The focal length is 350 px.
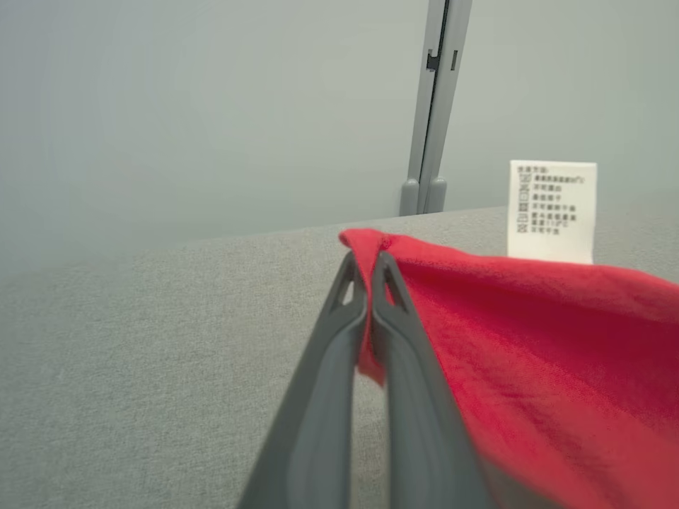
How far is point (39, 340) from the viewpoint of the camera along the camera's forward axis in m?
0.287

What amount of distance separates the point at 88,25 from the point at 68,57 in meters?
0.061

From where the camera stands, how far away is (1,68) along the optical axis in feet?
1.674

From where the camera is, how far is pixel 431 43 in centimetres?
59.1

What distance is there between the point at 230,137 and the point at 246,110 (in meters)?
0.060

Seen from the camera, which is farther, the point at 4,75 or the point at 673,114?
the point at 673,114

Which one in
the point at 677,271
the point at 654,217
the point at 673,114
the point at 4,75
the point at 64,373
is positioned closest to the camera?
the point at 64,373

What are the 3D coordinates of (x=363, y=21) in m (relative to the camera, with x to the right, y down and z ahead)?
(0.041, -0.390, 0.553)

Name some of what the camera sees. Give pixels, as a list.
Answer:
- white care label (552, 211)

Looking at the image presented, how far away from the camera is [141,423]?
23.0cm

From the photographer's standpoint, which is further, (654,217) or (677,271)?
(654,217)

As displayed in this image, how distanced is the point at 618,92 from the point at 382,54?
54.6cm

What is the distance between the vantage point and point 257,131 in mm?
642

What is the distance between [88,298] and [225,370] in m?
0.167

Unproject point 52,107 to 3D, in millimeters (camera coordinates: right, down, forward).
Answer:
(-468, -240, 558)

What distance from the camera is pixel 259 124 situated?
632 millimetres

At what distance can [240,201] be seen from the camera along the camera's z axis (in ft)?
2.382

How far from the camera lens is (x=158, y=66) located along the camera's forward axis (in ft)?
1.800
